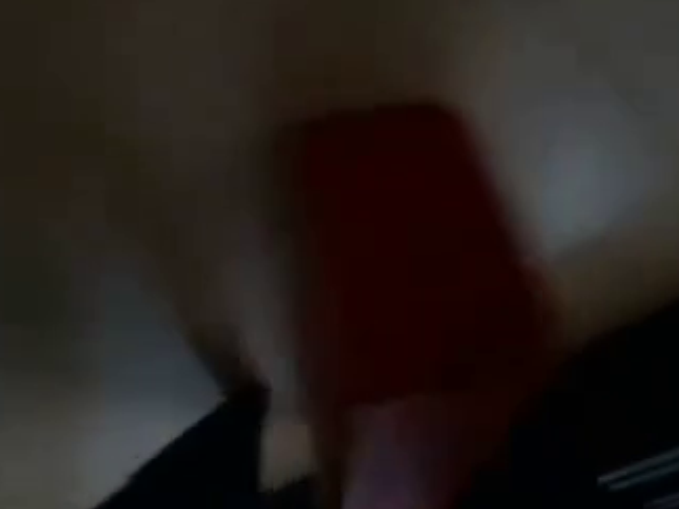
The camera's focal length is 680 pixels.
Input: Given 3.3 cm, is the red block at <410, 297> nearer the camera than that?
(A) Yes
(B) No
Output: B
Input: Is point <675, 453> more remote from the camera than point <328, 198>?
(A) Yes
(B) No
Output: A
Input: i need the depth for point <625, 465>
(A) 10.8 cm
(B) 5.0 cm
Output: A
